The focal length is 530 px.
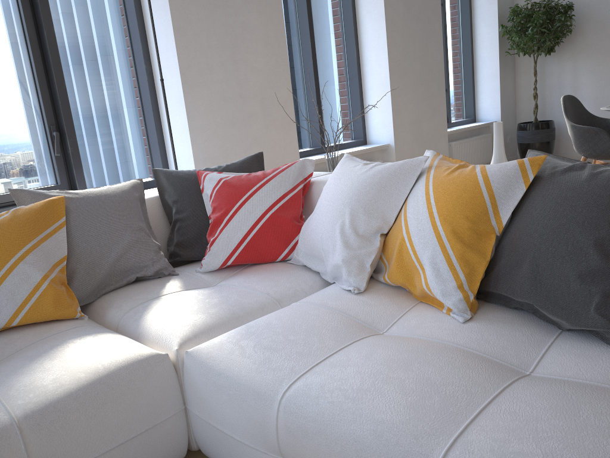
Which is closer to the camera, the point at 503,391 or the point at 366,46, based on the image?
the point at 503,391

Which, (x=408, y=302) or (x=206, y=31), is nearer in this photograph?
(x=408, y=302)

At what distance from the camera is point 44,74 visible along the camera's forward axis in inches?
130

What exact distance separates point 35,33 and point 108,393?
2.72 m

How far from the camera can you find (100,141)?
11.9 feet

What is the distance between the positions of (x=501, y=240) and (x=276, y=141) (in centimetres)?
283

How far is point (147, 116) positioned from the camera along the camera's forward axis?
380 centimetres

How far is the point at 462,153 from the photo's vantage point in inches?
244

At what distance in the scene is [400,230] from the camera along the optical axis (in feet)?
5.48

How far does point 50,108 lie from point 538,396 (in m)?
3.27

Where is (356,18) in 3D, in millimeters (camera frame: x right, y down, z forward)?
(503, -2057, 5160)

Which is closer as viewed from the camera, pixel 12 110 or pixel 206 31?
pixel 12 110

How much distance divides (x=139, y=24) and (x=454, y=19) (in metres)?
4.44

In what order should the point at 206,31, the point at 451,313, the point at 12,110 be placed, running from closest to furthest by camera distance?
the point at 451,313, the point at 12,110, the point at 206,31

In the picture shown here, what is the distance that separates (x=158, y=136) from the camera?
378 centimetres

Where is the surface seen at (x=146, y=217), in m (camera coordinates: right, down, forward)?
(-0.69, -0.05, 2.29)

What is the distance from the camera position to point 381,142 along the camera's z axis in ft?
17.4

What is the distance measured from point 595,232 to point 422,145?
4.42 m

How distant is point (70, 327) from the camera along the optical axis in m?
1.72

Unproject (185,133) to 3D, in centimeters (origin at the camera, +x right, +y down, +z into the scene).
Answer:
(-81, -65, 360)

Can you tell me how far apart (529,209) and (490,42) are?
232 inches

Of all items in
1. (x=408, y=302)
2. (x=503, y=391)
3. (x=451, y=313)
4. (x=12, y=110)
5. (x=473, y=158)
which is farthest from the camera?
(x=473, y=158)

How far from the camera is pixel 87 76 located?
11.6ft
